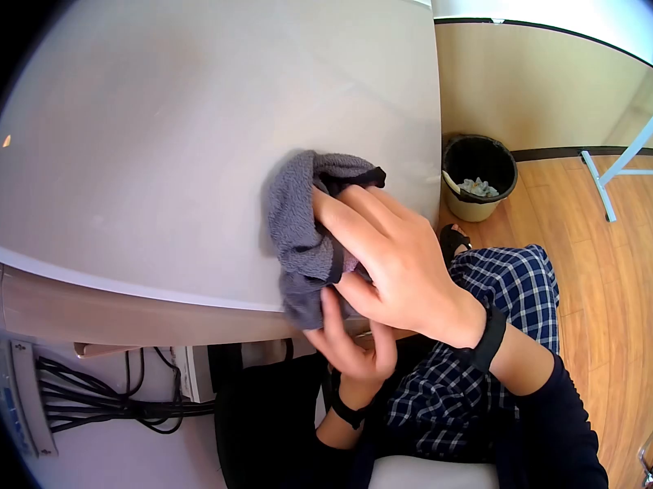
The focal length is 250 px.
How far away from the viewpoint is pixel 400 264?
0.135 metres

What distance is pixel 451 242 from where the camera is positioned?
803mm

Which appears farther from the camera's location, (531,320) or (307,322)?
(531,320)

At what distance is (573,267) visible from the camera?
0.699 metres

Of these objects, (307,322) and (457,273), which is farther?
(457,273)

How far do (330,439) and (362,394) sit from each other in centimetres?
12.0

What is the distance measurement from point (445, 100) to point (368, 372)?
78.6 centimetres

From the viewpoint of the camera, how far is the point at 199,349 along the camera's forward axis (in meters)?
0.385

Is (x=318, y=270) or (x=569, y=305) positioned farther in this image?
(x=569, y=305)

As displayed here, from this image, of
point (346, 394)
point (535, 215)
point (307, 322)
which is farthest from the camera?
point (535, 215)

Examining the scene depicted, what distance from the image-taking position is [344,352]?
0.186 m

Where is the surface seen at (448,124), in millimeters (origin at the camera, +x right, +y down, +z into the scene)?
(400, -422, 721)

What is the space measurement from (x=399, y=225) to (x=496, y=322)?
12.1 centimetres

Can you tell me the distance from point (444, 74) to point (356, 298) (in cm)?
72.8

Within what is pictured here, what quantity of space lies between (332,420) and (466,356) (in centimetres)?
22.8

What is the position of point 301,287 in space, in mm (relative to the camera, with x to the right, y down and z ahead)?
(-17, 29, 167)

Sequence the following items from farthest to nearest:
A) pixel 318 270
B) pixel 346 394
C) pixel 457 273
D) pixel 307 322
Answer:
pixel 457 273 → pixel 346 394 → pixel 307 322 → pixel 318 270

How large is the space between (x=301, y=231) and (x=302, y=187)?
23 millimetres

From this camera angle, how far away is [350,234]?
136 millimetres

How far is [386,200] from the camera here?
159mm

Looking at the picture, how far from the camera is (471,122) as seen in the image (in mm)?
699

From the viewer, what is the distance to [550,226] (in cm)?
80.3

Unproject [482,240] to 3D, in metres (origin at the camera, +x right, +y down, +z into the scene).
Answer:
(0.651, -0.029, 0.918)
